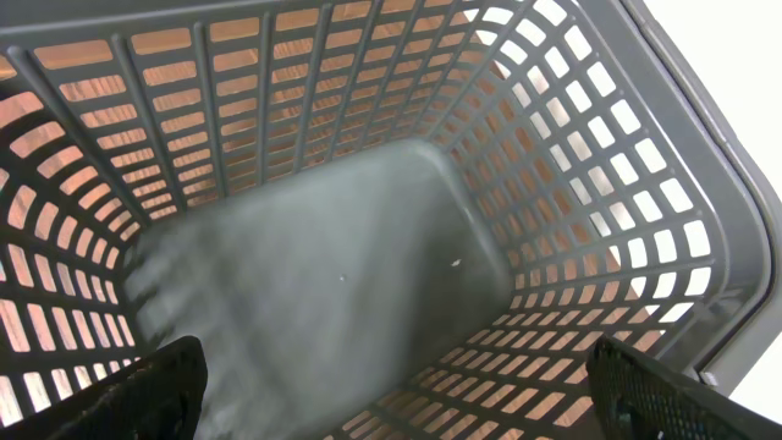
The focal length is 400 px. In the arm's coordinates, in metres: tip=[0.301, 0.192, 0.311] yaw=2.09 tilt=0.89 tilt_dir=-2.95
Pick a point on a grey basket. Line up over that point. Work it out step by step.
Grey basket: pixel (550, 93)
Spot straight below the gripper: (269, 369)
Gap right in the picture ≈ 0.191 m
Gap up in the picture ≈ 0.223 m
Picture right, in the arm's axes = (cos(yaw), sin(yaw)) = (cos(2.09), sin(2.09)) = (-0.496, 0.868)
Picture up, in the arm's axes = (-sin(yaw), cos(yaw)) = (-0.868, -0.496)
Move = gap right × picture right + gap up × picture up = 0.191 × (-0.496, 0.868) + 0.223 × (-0.868, -0.496) = (-0.288, 0.055) m
Goal = tip + move = (0.301, 0.192) + (-0.288, 0.055) = (0.013, 0.247) m
Distance to move = √((-0.288)² + 0.055²) = 0.293 m
Lined up before moving (within 0.02 m)? 0.293 ≥ 0.02, so no
